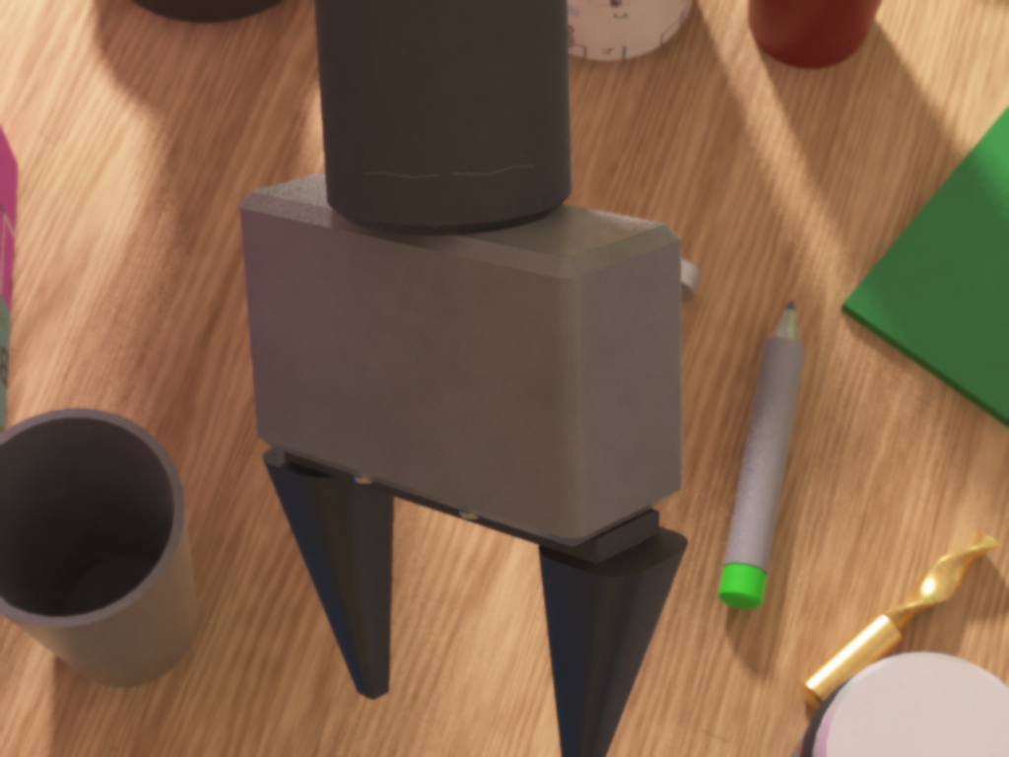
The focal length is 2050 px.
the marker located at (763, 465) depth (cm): 69.9
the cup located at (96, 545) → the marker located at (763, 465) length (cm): 22.7
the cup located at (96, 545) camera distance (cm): 68.5
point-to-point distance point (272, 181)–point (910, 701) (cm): 32.4
